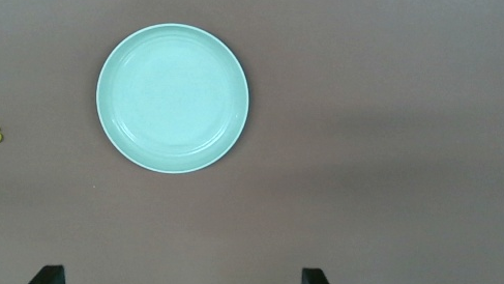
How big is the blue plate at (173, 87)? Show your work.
True span ≈ 19.8 cm
Opposite edges: (96, 98), (247, 98)
Apparent span = 247 - 96 = 151 px
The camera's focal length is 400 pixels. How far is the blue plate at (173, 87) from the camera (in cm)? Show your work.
Distance = focal length × true span / apparent span = 400 × 19.8 / 151 = 52.5 cm
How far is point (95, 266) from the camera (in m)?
0.618
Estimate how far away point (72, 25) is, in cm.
52.1
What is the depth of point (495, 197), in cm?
59.8
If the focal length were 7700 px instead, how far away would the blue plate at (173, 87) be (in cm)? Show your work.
Distance = focal length × true span / apparent span = 7700 × 19.8 / 151 = 1009.7 cm
